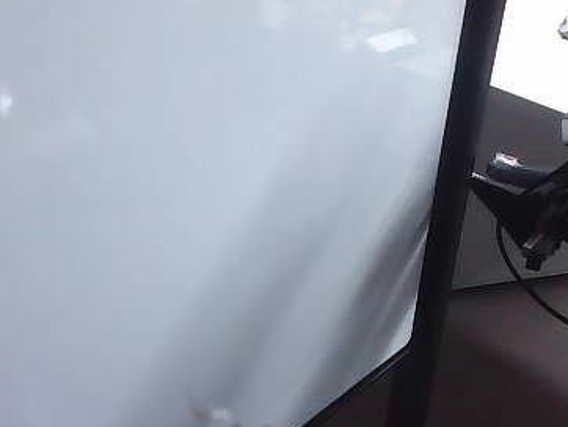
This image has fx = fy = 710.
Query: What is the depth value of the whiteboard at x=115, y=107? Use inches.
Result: Roughly 13.6 inches.
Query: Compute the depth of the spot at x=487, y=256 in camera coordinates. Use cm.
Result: Roughly 180.2 centimetres.
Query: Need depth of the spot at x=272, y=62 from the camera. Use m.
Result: Roughly 0.408 metres.
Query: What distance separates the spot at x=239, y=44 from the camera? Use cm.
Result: Roughly 38.4 centimetres.
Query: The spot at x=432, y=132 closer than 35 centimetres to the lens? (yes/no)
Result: No.
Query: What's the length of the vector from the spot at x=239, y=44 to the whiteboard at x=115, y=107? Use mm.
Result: Roughly 80 millimetres.
